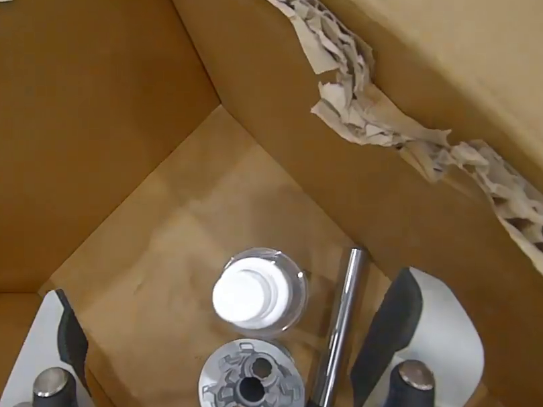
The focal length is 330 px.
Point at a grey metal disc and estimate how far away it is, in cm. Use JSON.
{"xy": [251, 375], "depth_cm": 17.4}
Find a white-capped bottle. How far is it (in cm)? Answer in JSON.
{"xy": [260, 291], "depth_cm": 11.3}
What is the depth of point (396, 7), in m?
0.075
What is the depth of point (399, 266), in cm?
17.2
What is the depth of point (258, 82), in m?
0.147
